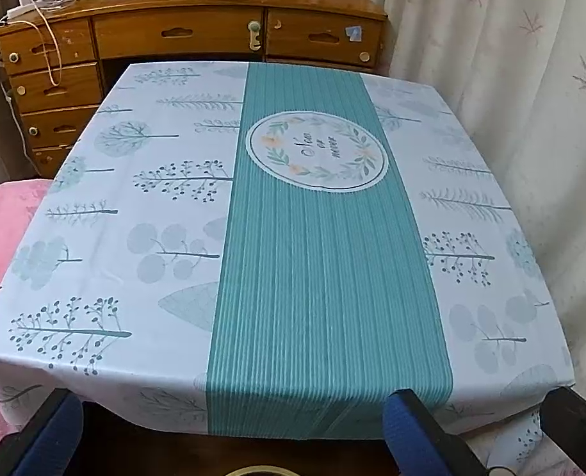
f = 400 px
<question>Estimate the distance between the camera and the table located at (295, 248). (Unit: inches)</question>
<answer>16.7 inches</answer>
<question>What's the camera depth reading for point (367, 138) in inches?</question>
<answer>23.6 inches</answer>
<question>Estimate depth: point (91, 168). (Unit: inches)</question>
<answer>18.9 inches</answer>
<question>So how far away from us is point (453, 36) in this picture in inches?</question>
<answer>28.9 inches</answer>
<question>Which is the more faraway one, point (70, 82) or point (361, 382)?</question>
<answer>Point (70, 82)</answer>
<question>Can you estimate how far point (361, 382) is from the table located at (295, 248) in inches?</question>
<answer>6.3 inches</answer>
